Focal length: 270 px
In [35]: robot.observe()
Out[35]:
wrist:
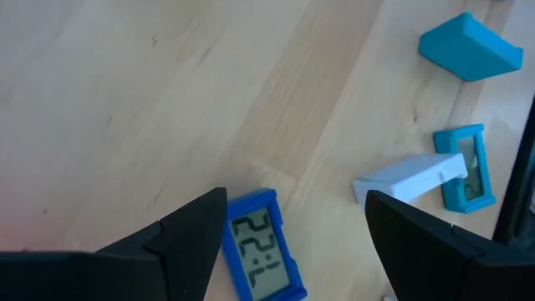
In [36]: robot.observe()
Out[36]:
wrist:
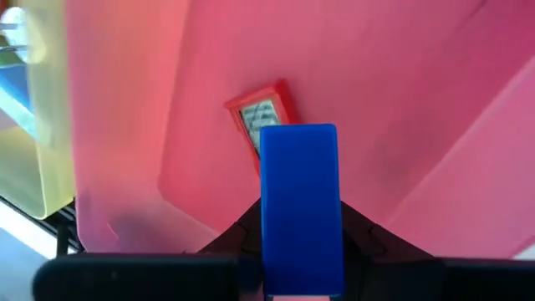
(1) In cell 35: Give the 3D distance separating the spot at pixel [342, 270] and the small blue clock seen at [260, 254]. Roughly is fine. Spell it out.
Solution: six centimetres
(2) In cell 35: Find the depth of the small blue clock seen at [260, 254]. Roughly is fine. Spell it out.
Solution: fourteen centimetres
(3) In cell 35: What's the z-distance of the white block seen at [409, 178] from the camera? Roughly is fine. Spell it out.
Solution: sixteen centimetres
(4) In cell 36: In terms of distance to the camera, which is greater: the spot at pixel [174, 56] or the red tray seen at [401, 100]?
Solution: the spot at pixel [174, 56]
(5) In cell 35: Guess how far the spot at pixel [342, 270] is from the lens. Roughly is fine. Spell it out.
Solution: seventeen centimetres
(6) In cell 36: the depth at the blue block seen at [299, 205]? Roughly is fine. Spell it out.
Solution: six centimetres
